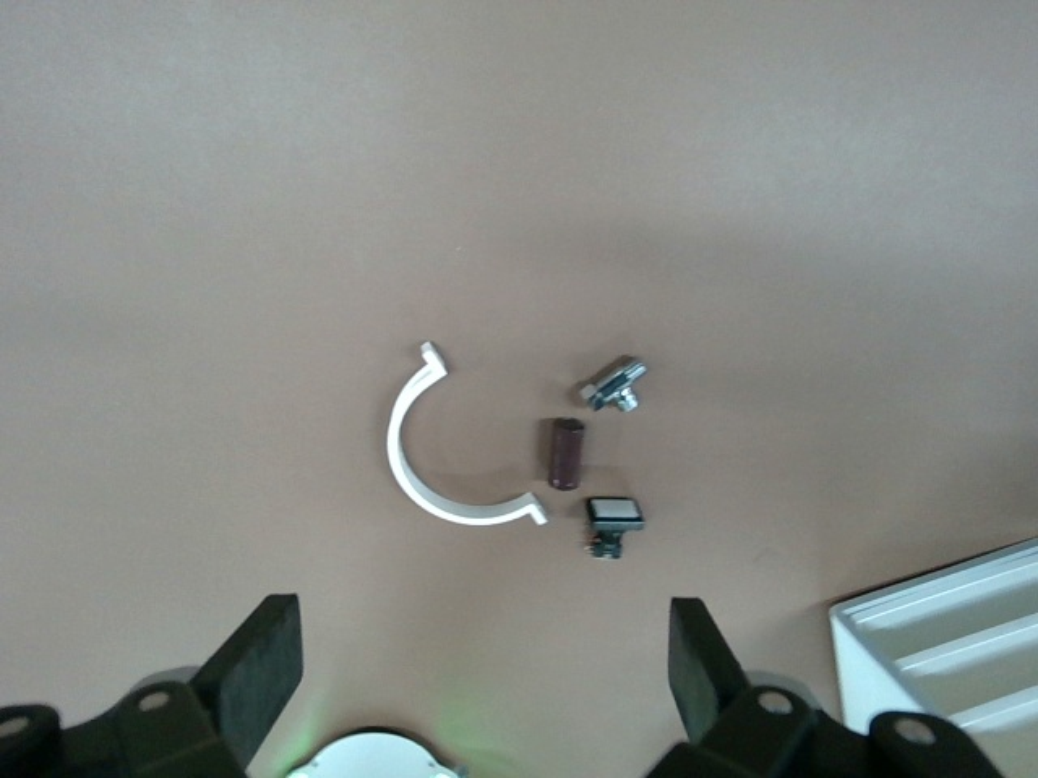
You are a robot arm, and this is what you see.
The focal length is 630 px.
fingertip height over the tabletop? 39.2 cm
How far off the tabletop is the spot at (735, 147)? 0.0 cm
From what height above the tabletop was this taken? 52.4 cm
